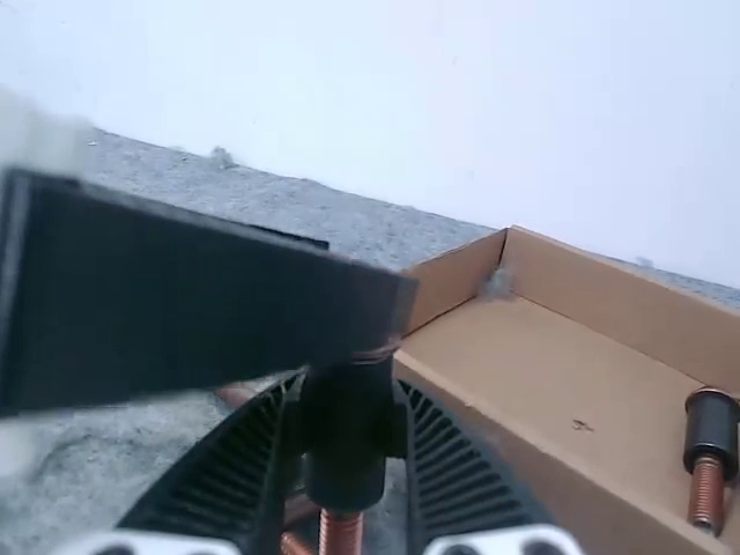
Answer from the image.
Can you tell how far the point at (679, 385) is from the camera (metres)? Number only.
0.244
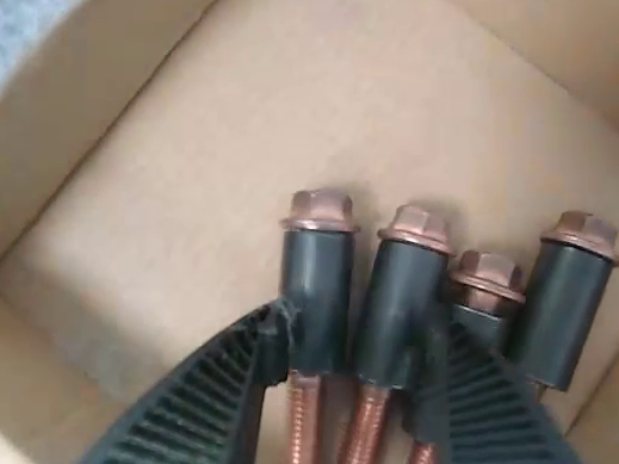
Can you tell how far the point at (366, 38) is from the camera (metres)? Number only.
0.183
